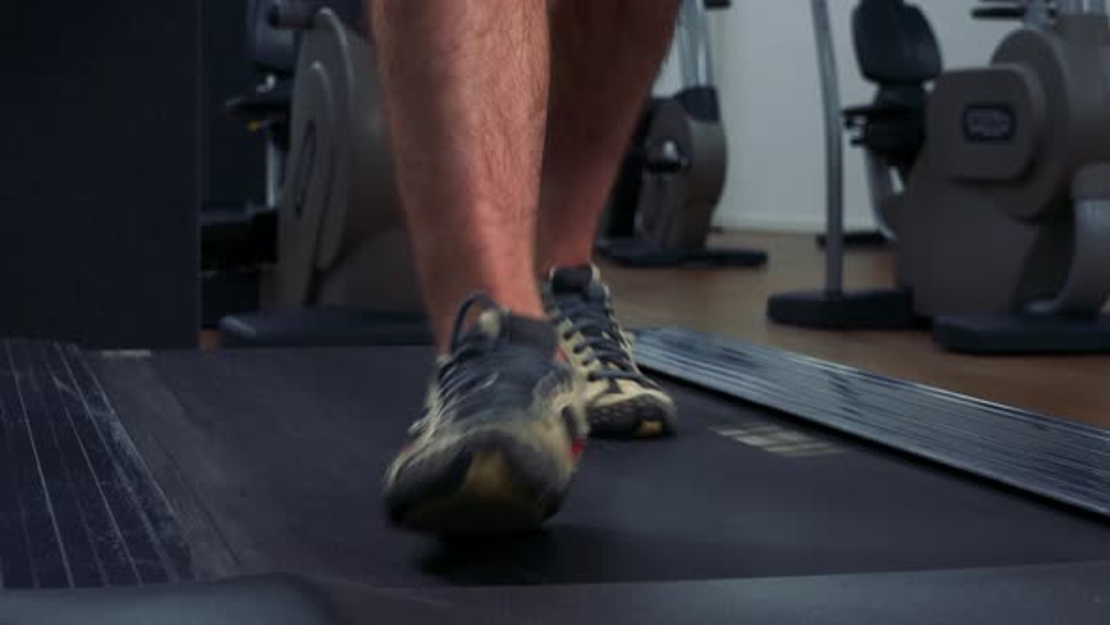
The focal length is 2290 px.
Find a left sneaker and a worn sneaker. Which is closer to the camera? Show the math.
Left sneaker: at (604, 358), depth ≈ 181.8 cm
Worn sneaker: at (491, 432), depth ≈ 134.0 cm
Depths: 134.0 < 181.8
Closer to the camera: worn sneaker
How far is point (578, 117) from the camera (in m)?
1.997
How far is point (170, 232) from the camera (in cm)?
261.1
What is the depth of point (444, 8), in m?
1.563
